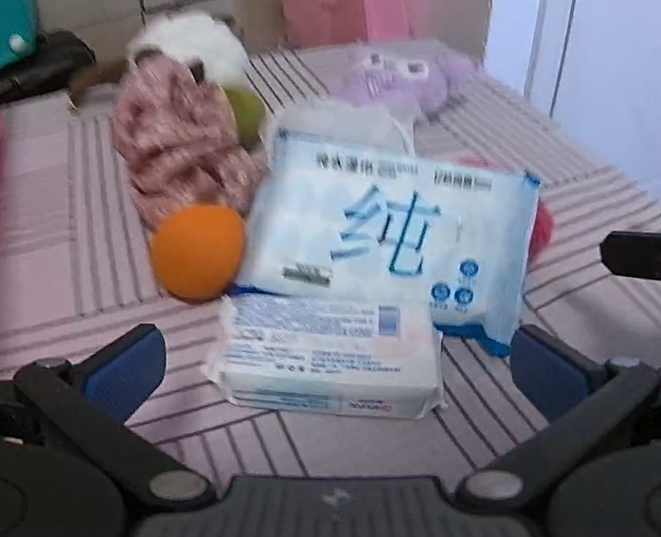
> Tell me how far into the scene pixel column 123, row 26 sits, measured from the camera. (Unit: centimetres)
98.4 centimetres
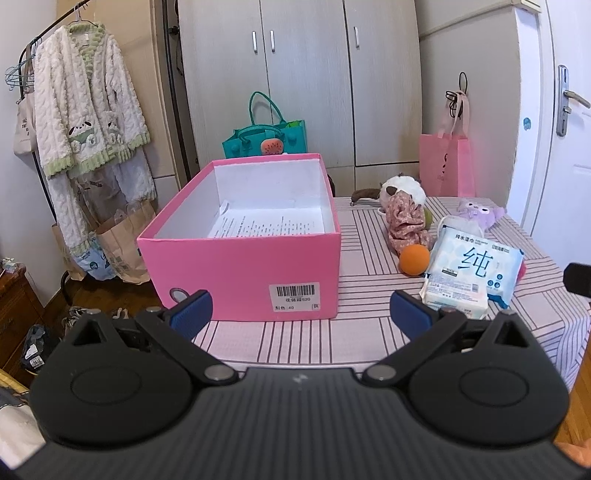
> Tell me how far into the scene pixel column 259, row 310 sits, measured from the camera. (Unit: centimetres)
28.9 centimetres
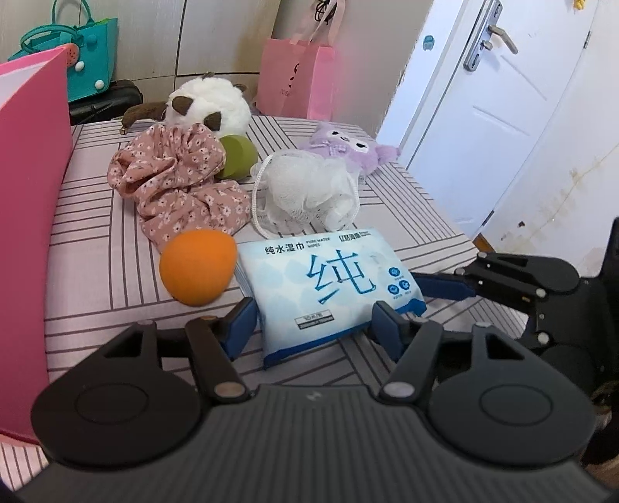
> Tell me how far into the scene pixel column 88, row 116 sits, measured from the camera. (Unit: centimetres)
53.5 centimetres
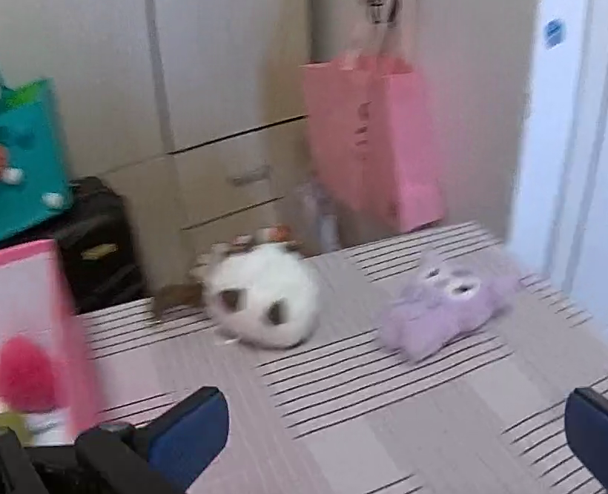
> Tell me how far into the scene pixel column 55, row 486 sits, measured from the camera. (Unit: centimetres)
8.2 centimetres
